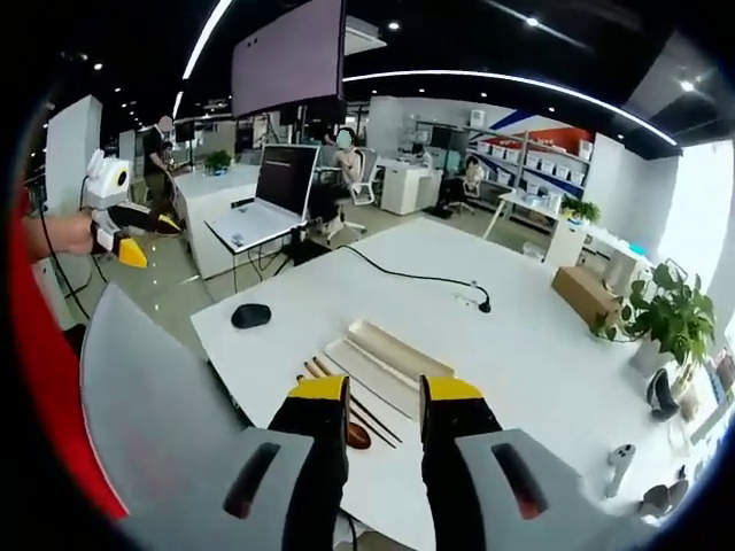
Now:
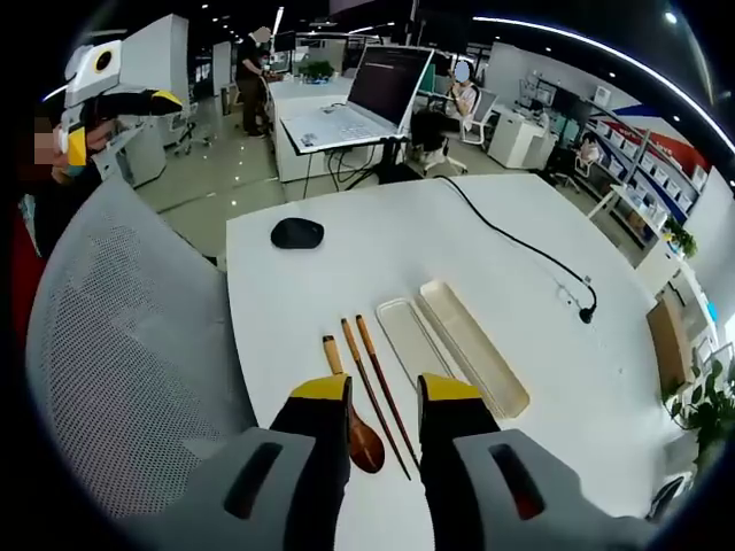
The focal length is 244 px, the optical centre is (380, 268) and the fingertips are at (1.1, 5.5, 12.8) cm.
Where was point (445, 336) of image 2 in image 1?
[378, 354]
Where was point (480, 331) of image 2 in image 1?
[401, 343]
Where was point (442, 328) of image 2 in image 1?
[374, 349]
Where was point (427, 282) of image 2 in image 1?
[352, 323]
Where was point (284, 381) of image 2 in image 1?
[268, 409]
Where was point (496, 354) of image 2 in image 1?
[419, 353]
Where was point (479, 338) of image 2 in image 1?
[402, 347]
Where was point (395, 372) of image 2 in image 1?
[354, 385]
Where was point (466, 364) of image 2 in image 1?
[400, 365]
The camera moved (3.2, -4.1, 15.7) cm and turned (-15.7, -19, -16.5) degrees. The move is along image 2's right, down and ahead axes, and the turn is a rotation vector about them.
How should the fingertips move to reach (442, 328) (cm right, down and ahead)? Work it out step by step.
Same point in image 1: (374, 349)
Lens distortion: small
Without the rotation = (374, 349) rotated by (15.7, 19, 16.5) degrees = (441, 288)
Shift in y = 288 - 328 = -40 px
Pixels from centre = 288 - 268 = 20 px
Depth = (focal length * move down - pixels from centre * move ahead) / shift = (244 * (-4.1) - 20 * 15.7) / (-40) = (-1000.4 - 314) / (-40) = -1314.4 / (-40) = 32.9 cm
Right of the camera ~ 8.8 cm
Down from the camera ~ 8.5 cm
From the fingertips = (right, down, depth) - fingertips = (8.8, 8.5, 32.9) - (1.1, 5.5, 12.8) = (7.7, 3.0, 20.1) cm
Between the fingers? no
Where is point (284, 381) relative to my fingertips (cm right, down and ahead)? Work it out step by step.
Same point in image 1: (268, 409)
Lens distortion: too large to triangulate
Depth ~ 26.5 cm
Right of the camera ~ -12.0 cm
Down from the camera ~ 14.2 cm
From the fingertips = (right, down, depth) - fingertips = (-12.0, 14.2, 26.5) - (1.1, 5.5, 12.8) = (-13.1, 8.7, 13.7) cm
Between the fingers? no
